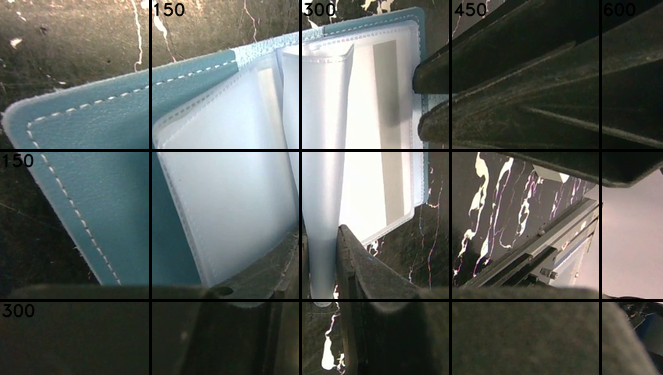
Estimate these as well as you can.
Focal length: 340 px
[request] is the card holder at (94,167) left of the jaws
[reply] yes
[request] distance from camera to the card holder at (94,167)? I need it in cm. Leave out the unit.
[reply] 8.9
